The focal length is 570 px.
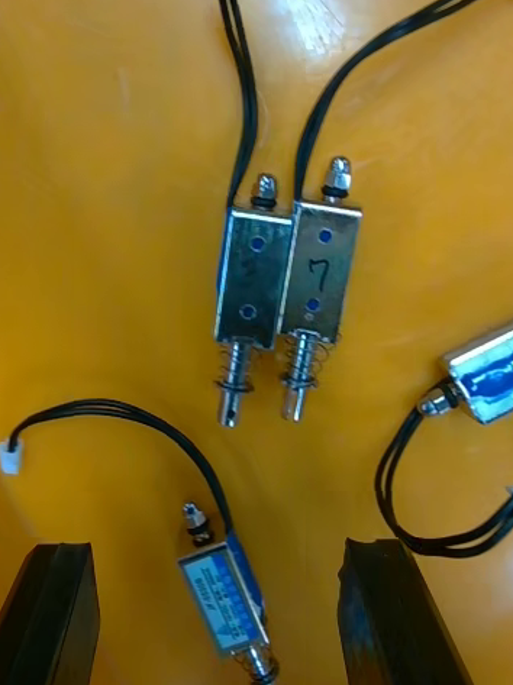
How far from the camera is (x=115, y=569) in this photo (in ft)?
0.514

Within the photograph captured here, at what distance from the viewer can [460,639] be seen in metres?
0.165

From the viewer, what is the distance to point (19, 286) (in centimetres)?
13.5

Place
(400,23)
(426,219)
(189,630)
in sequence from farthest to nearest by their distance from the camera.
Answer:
(189,630) → (426,219) → (400,23)

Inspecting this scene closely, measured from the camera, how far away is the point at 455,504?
15.3cm

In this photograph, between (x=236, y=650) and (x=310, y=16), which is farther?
(x=236, y=650)

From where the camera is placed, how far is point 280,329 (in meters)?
0.126

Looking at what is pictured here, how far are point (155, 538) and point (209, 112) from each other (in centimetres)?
10.9

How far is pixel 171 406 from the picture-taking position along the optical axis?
145 mm

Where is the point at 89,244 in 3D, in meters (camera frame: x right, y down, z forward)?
(-0.040, -0.024, 0.133)

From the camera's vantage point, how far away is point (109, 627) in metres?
0.161

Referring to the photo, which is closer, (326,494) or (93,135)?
(93,135)

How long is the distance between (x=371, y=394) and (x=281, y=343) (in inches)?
1.03

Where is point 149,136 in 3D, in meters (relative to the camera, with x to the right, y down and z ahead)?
(-0.025, -0.048, 0.127)

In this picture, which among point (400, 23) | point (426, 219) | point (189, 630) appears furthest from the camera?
point (189, 630)

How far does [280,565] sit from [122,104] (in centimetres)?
12.4

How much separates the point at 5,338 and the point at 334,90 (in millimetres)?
97

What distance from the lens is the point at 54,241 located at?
13.3 centimetres

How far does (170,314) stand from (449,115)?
8.0cm

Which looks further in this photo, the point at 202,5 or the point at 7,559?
the point at 7,559

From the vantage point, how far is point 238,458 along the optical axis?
14.9 cm

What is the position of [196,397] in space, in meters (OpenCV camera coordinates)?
(-0.015, 0.014, 0.144)
